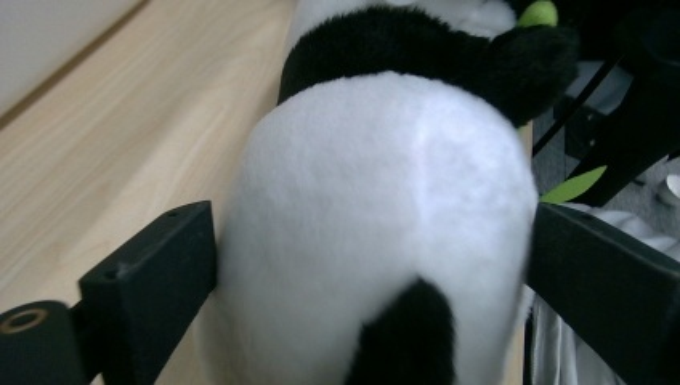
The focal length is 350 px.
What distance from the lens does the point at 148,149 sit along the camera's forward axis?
0.21m

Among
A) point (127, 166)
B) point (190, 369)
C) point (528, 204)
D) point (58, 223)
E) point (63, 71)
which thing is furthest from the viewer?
point (63, 71)

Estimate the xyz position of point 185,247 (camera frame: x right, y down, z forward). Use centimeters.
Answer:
(-3.4, 1.2, 7.7)

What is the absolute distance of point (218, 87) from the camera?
0.818 ft

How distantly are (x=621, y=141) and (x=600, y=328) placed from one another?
41.4cm

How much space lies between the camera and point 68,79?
22.9cm

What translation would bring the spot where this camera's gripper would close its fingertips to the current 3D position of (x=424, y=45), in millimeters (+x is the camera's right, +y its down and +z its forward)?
(18, -55, 1)

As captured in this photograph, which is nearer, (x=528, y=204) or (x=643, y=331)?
(x=643, y=331)

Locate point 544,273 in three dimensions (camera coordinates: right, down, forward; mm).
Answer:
(51, 20, 85)

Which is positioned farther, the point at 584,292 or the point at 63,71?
the point at 63,71

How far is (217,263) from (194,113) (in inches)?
6.68

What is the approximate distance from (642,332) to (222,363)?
91 millimetres

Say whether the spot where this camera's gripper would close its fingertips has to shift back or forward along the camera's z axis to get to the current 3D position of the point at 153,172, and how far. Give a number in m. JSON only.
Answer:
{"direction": "forward", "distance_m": 0.094}

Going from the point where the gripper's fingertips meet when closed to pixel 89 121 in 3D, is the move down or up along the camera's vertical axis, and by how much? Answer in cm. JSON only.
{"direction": "up", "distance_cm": 5.1}

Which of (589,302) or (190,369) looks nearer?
(589,302)

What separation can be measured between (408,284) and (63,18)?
26.1cm

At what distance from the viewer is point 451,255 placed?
0.07 metres

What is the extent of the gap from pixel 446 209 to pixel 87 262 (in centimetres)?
18.5

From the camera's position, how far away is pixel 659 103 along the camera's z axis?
328 mm

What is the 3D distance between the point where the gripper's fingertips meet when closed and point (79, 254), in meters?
0.16

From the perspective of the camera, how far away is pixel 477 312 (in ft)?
0.23

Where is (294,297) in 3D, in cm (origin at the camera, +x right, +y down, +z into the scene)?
(-1.0, 2.3, 7.6)

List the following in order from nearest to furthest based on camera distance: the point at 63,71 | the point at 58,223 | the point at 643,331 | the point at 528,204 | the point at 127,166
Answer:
1. the point at 643,331
2. the point at 528,204
3. the point at 58,223
4. the point at 127,166
5. the point at 63,71

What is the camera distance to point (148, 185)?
202 millimetres

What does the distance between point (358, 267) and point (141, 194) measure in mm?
174

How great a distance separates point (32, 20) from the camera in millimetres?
193

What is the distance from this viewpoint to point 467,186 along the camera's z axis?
0.255ft
